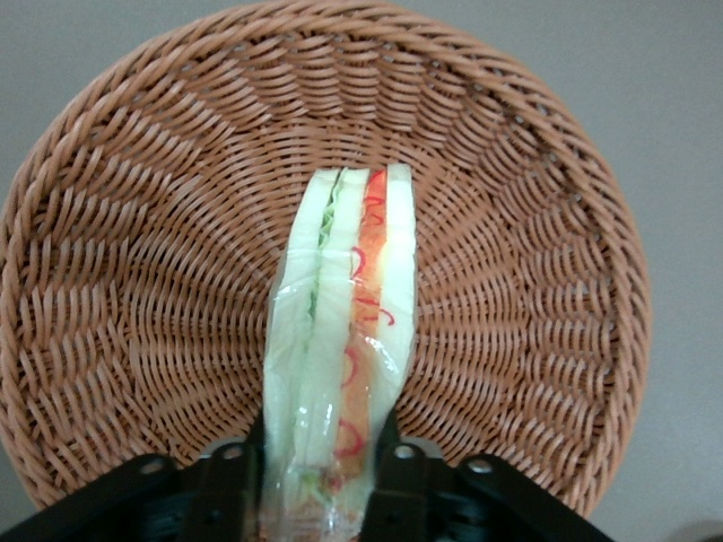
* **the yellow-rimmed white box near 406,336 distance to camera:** not in the image
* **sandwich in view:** YES
